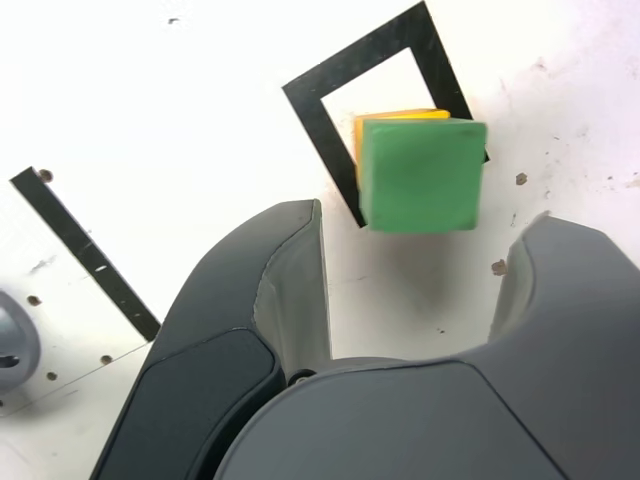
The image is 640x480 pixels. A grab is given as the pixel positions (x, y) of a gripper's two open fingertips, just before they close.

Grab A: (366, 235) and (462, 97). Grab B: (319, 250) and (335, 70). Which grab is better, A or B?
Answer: A

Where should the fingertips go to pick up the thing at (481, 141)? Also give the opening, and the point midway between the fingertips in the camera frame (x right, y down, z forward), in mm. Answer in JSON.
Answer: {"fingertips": [[364, 240], [478, 101]], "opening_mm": 85, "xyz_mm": [50, -32, 191]}

